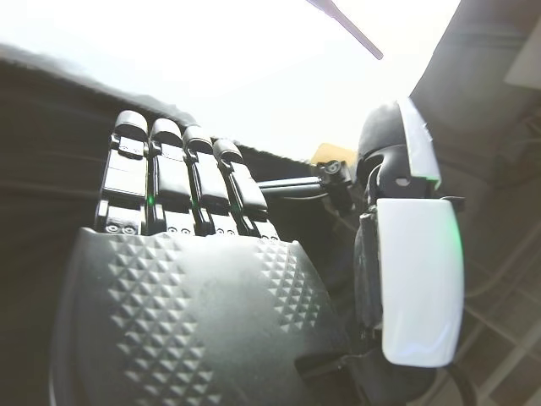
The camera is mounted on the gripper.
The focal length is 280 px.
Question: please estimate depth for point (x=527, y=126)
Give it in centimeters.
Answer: ~171.6 centimeters

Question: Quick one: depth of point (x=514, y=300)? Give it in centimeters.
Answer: ~192.6 centimeters

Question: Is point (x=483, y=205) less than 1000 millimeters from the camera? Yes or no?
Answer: no

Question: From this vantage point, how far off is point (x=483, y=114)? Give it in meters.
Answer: ~1.798 meters

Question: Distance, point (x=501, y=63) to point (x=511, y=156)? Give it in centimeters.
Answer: ~57.7 centimeters

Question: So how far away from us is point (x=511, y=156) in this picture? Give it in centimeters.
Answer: ~179.7 centimeters

